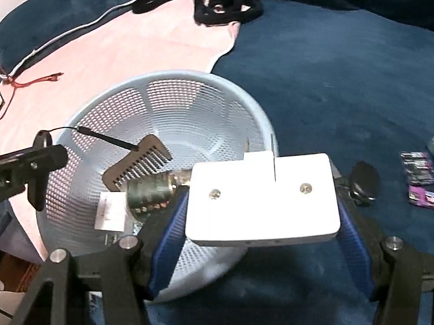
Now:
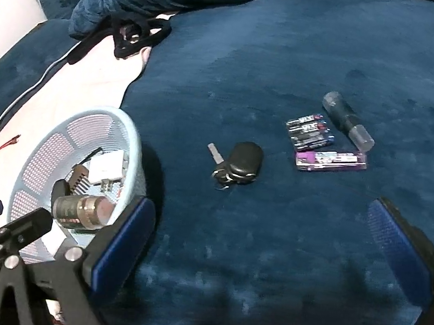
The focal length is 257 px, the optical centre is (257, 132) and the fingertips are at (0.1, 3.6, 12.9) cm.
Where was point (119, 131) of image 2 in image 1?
[219, 108]
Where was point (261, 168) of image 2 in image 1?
[377, 193]
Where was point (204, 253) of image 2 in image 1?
[315, 269]
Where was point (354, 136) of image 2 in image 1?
out of view
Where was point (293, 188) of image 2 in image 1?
[403, 219]
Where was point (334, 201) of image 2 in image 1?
[433, 237]
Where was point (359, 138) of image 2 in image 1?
out of view
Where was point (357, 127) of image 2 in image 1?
out of view
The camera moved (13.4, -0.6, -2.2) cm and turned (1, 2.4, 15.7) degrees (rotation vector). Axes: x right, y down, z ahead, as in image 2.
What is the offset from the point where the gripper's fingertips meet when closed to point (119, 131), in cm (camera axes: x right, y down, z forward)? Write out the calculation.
Match in image 1: (219, 108)
Lens distortion: too large to triangulate
Depth ≈ 31.3 cm
Right of the camera ≈ -18.7 cm
Down from the camera ≈ 0.0 cm
From the fingertips = (right, down, depth) − fingertips = (-18.7, 0.0, 31.3) − (0.1, 3.6, 12.9) = (-18.8, -3.6, 18.4) cm
Between the fingers? no
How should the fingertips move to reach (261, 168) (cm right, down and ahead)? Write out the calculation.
Match in image 1: (377, 193)
Lens distortion: too large to triangulate
Depth ≈ 29.2 cm
Right of the camera = (x − centre x) × depth ÷ focal length = (261 − 257) × 29.2 ÷ 257 = 0.5 cm
Down from the camera = (y − centre y) × depth ÷ focal length = (168 − 132) × 29.2 ÷ 257 = 4.1 cm
From the fingertips = (right, down, depth) − fingertips = (0.5, 4.1, 29.2) − (0.1, 3.6, 12.9) = (0.4, 0.5, 16.3) cm
Between the fingers? no
